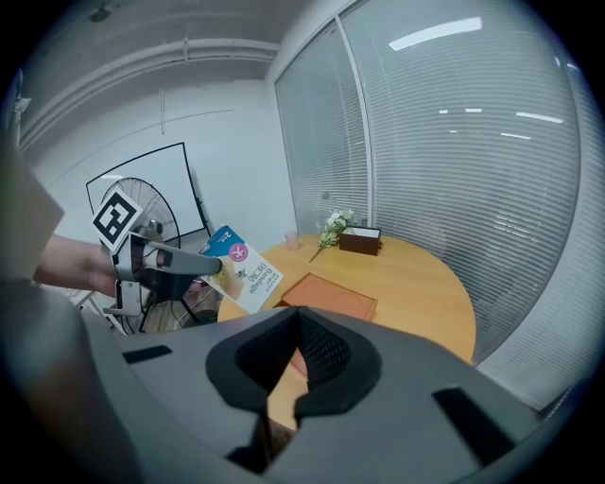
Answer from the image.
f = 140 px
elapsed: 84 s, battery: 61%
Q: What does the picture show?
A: A fisheye view past a dark gripper of a room with a round wooden table holding a few items, while a hand-held gripper on the left grasps a blue and white package.
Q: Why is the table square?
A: The table isn't square; it has a rounded edge.
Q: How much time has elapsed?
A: 84 seconds
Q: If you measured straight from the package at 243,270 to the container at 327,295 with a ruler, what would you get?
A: Around 279 millimetres.
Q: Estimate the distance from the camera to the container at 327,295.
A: It's about 403 millimetres away.
